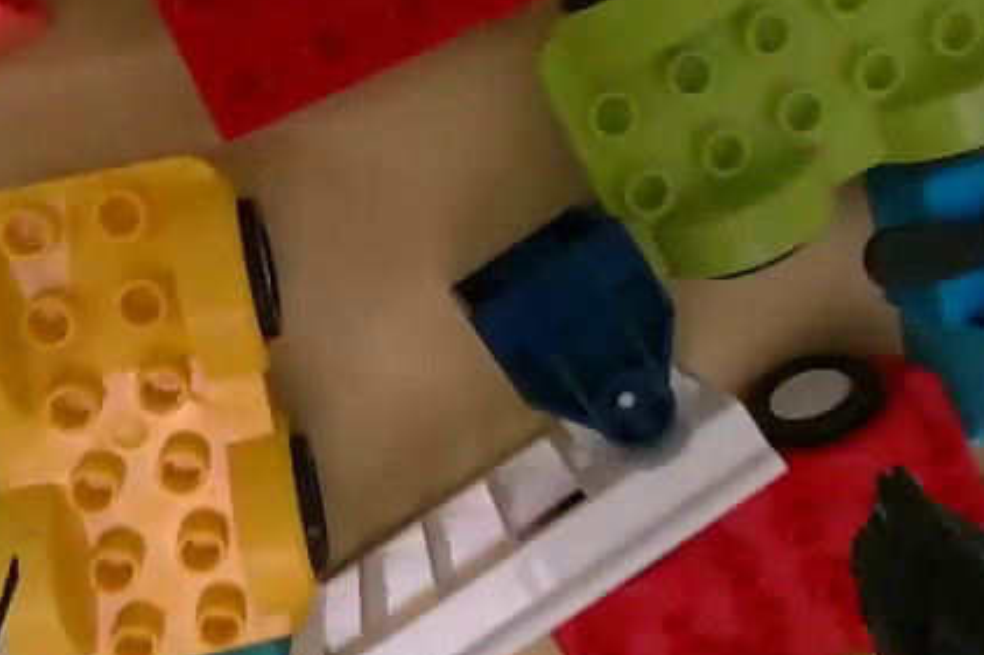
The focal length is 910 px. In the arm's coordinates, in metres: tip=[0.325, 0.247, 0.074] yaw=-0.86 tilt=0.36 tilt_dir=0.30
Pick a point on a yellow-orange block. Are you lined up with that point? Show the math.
Yellow-orange block: pixel (80, 311)
Spot straight below the gripper: (334, 317)
Gap right in the picture ≈ -0.047 m
Gap up in the picture ≈ 0.008 m
Picture right, in the arm's axes = (cos(yaw), sin(yaw)) = (cos(-0.86), sin(-0.86)) = (0.652, -0.758)
Picture up, in the arm's axes = (-sin(yaw), cos(yaw)) = (0.758, 0.652)
Move = gap right * picture right + gap up * picture up = -0.047 * (0.652, -0.758) + 0.008 * (0.758, 0.652) = (-0.025, 0.041) m
Target = tip + move = (0.325, 0.247) + (-0.025, 0.041) = (0.300, 0.288) m
Length of the move = sqrt((-0.025)^2 + 0.041^2) = 0.048 m
Lined up (within 0.02 m)? 0.048 >= 0.02, so no
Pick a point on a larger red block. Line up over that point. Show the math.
Larger red block: pixel (285, 12)
Spot straight below the gripper: (334, 317)
Gap right in the picture ≈ -0.010 m
Gap up in the picture ≈ 0.061 m
Picture right, in the arm's axes = (cos(yaw), sin(yaw)) = (cos(-0.86), sin(-0.86)) = (0.652, -0.758)
Picture up, in the arm's axes = (-sin(yaw), cos(yaw)) = (0.758, 0.652)
Move = gap right * picture right + gap up * picture up = -0.010 * (0.652, -0.758) + 0.061 * (0.758, 0.652) = (0.040, 0.047) m
Target = tip + move = (0.325, 0.247) + (0.040, 0.047) = (0.365, 0.294) m
Length of the move = sqrt(0.040^2 + 0.047^2) = 0.062 m
Lined up before the move (within 0.02 m)? 0.062 >= 0.02, so no
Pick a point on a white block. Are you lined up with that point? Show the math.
White block: pixel (593, 513)
Spot straight below the gripper: (334, 317)
Gap right in the picture ≈ 0.044 m
Gap up in the picture ≈ -0.029 m
Picture right, in the arm's axes = (cos(yaw), sin(yaw)) = (cos(-0.86), sin(-0.86)) = (0.652, -0.758)
Picture up, in the arm's axes = (-sin(yaw), cos(yaw)) = (0.758, 0.652)
Move = gap right * picture right + gap up * picture up = 0.044 * (0.652, -0.758) + (-0.029) * (0.758, 0.652) = (0.007, -0.052) m
Target = tip + move = (0.325, 0.247) + (0.007, -0.052) = (0.332, 0.195) m
Length of the move = sqrt(0.007^2 + (-0.052)^2) = 0.052 m
Lined up (within 0.02 m)? 0.052 >= 0.02, so no
